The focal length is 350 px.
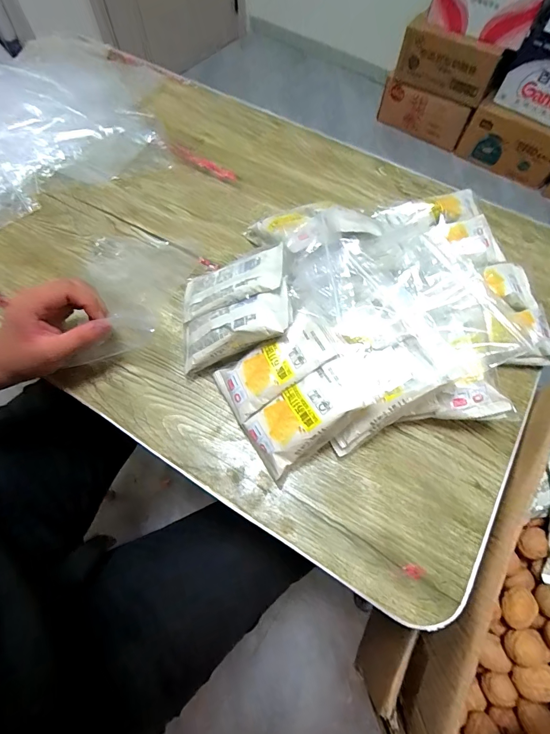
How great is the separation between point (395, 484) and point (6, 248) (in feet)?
1.842

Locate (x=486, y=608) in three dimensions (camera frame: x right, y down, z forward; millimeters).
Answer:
(186, 212, 310)

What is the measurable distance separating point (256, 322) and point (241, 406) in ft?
0.276

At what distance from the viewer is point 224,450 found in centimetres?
35.9

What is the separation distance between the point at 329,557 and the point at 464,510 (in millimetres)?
138

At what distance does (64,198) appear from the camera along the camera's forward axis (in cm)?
50.5

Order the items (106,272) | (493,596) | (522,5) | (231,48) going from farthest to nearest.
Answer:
(231,48) → (522,5) → (106,272) → (493,596)

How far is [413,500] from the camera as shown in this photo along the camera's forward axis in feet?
1.129

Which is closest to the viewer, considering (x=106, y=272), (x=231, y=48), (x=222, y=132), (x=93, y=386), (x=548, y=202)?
(x=93, y=386)

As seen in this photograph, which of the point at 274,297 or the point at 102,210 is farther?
the point at 102,210

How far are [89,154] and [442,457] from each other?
25.26 inches

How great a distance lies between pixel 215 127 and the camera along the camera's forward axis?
57.2 cm

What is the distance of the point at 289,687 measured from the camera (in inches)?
33.22

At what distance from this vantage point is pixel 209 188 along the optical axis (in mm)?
520

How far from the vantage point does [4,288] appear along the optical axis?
0.443m

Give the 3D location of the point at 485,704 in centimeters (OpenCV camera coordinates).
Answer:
(21.6, 34.6, 36.2)

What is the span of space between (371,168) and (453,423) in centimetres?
40.6

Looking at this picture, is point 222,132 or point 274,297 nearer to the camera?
point 274,297

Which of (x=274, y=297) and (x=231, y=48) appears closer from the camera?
(x=274, y=297)

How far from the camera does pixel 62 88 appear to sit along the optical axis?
0.575 m

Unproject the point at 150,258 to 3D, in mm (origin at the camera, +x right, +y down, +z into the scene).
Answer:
(-159, -138, 449)

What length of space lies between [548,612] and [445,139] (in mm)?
1910

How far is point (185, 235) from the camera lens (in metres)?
0.481
